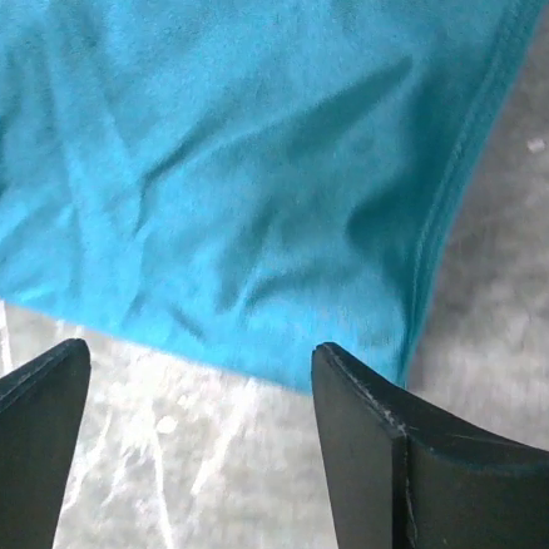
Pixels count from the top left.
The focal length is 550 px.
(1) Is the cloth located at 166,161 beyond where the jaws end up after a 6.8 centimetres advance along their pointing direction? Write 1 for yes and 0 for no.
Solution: 1
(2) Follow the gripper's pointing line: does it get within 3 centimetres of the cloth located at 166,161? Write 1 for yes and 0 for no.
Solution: 1
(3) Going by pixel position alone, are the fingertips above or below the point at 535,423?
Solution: above
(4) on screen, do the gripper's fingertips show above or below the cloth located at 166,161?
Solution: below
